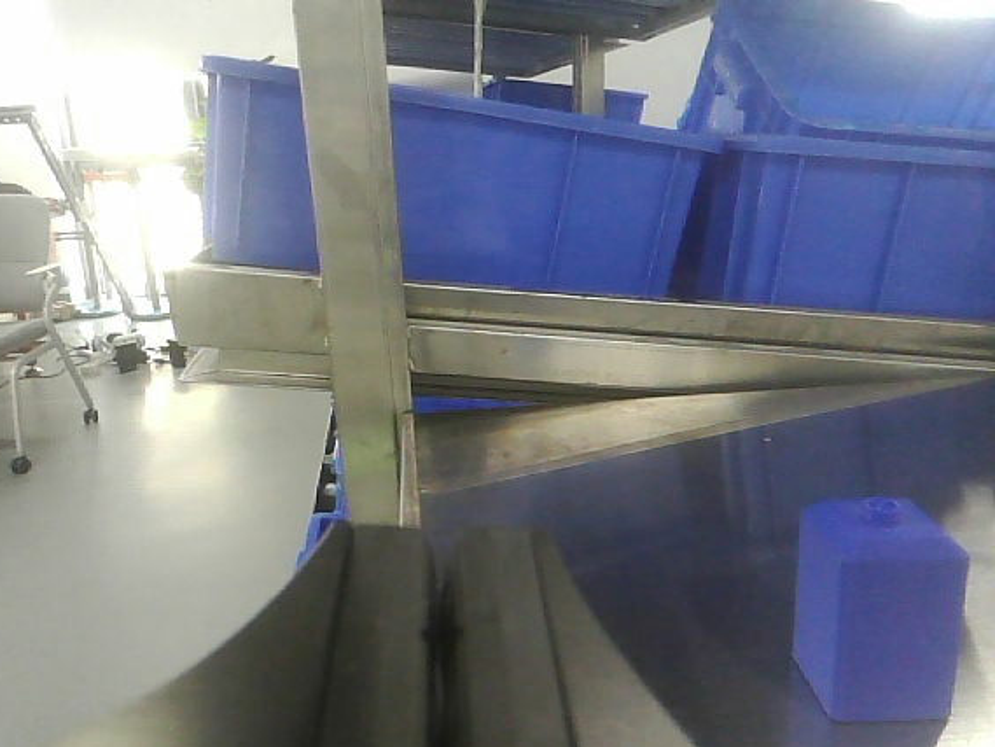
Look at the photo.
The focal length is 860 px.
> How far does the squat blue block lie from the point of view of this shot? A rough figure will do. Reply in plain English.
Looking through the camera, the squat blue block is about 30 cm away.
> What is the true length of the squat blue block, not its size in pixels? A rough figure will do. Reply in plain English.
The longest side of the squat blue block is approximately 8 cm.
